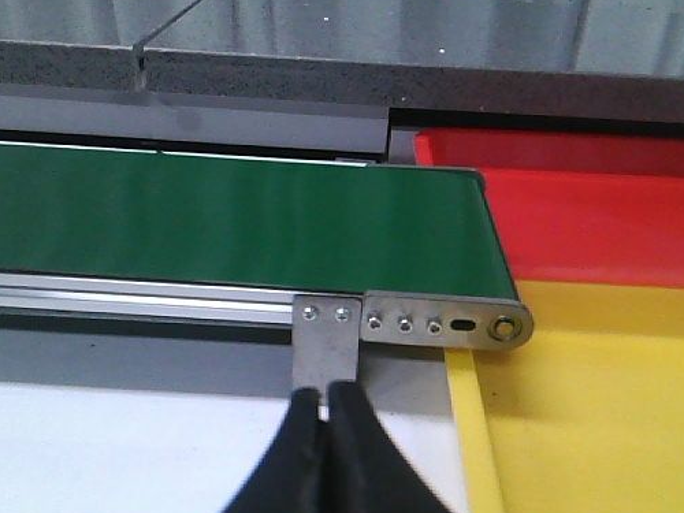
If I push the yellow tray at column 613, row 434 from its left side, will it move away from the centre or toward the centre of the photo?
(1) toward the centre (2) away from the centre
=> (2) away from the centre
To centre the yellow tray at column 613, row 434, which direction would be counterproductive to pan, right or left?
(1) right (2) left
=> (2) left
